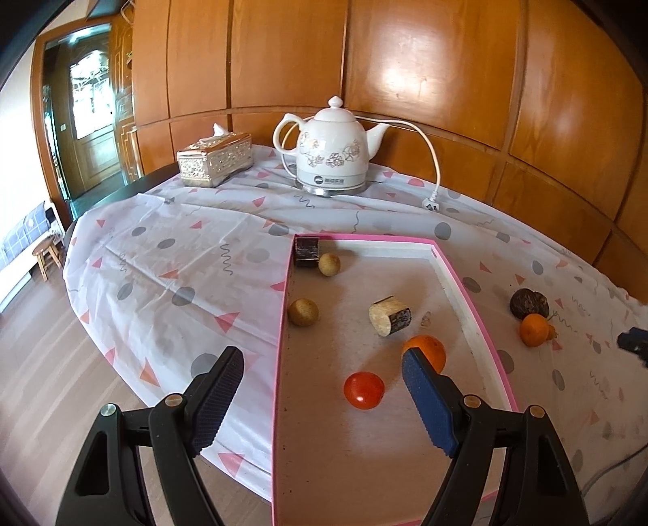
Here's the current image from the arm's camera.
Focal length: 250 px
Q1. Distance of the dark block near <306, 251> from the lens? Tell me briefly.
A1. It's 27.1 centimetres away.

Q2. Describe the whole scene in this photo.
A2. A table covered with a triangle-and-dot patterned cloth holds a shallow pink-edged tray with several small round and chunky items in it, with a few more items on the cloth to the right. A kettle and an ornate tissue box stand at the back against a curved wooden panel wall. Black gripper fingers reach in from the bottom, and a doorway and wooden floor are visible on the left.

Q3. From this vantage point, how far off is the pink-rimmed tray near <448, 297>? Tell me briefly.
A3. That's 26.4 centimetres.

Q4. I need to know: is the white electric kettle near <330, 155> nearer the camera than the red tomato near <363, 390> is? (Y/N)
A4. N

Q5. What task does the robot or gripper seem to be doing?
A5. Sorting or moving small items

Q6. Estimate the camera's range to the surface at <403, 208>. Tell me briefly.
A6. The depth is 39.1 centimetres.

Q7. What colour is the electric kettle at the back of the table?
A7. The kettle is white.

